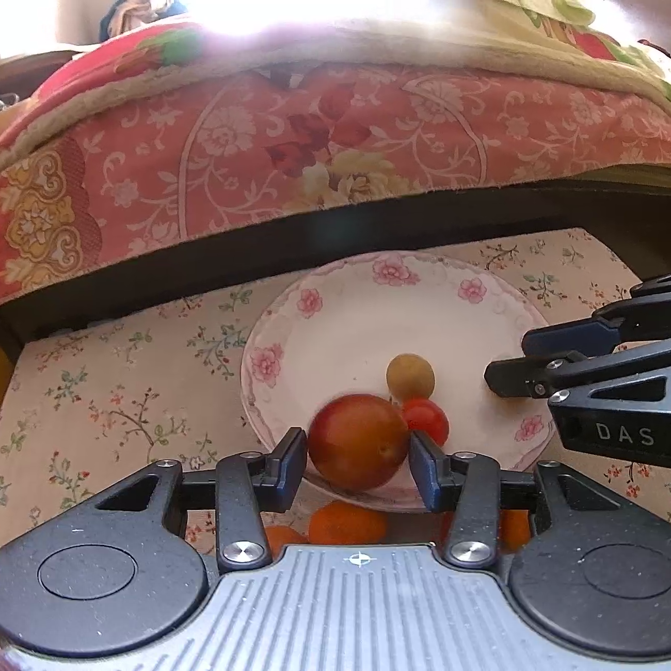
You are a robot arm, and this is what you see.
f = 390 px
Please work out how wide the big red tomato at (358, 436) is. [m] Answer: 0.038m
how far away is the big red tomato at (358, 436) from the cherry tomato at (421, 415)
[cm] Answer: 5.7cm
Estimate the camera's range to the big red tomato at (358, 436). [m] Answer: 0.136m
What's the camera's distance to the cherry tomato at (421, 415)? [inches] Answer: 7.3in
